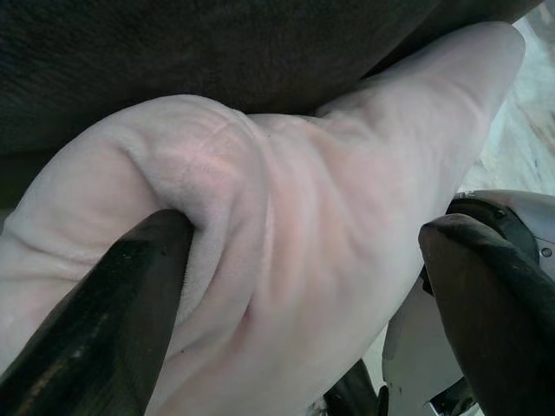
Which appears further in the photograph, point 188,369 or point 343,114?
point 343,114

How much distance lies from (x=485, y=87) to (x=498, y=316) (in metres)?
0.228

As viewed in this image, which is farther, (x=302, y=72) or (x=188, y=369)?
(x=302, y=72)

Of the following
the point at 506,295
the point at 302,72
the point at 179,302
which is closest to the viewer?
the point at 506,295

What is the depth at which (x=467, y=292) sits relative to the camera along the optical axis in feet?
0.255

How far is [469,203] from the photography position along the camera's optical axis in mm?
285

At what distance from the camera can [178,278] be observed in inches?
3.40

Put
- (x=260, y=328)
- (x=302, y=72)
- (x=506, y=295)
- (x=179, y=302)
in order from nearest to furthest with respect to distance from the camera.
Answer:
(x=506, y=295) < (x=179, y=302) < (x=260, y=328) < (x=302, y=72)

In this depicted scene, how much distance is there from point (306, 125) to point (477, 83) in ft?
0.509

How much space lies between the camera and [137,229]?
3.14 inches

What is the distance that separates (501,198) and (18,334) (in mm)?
311

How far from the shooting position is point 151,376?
0.073 meters

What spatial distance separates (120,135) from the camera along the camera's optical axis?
9.7 centimetres

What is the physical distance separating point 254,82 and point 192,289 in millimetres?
95

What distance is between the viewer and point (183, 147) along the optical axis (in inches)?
3.63

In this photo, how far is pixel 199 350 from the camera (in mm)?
99

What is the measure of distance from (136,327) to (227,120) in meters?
0.063

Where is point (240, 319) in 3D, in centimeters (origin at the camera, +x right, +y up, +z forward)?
(-1.2, -3.4, 10.6)

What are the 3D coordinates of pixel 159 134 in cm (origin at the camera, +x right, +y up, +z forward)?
(-3.3, 2.0, 9.6)

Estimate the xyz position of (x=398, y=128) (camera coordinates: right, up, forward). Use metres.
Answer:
(0.066, 0.043, 0.193)

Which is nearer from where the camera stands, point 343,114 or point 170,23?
point 170,23

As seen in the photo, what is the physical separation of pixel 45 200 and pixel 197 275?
4.9cm

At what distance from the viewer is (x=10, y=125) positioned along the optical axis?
117mm
